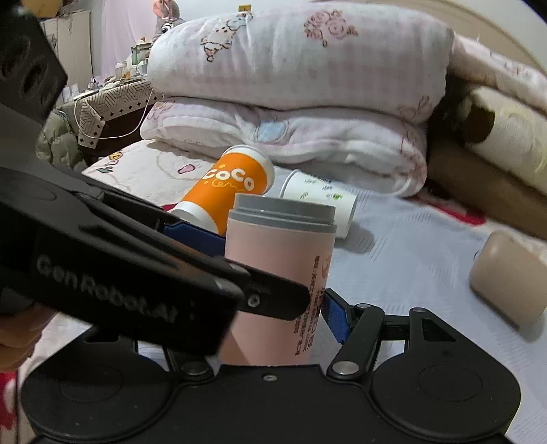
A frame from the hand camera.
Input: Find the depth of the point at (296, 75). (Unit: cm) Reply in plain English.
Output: In this image, the depth of the point at (296, 75) is roughly 35.0 cm.
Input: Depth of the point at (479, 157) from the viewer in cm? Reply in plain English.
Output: The point at (479, 157) lies at roughly 35.6 cm from the camera.
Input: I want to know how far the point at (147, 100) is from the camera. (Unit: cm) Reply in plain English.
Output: The camera sees the point at (147, 100) at a depth of 101.6 cm.
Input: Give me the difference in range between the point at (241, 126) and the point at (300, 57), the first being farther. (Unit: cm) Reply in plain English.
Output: The distance from the camera to the point at (241, 126) exceeds that to the point at (300, 57) by 13.4 cm.
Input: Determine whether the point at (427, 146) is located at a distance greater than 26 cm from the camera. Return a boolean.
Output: True
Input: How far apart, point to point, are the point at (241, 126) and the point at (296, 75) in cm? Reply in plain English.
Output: The actual distance between the point at (241, 126) and the point at (296, 75) is close to 15.2 cm.
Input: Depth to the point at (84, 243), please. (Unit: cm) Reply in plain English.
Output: From where the picture was taken, the point at (84, 243) is about 4.4 cm away.
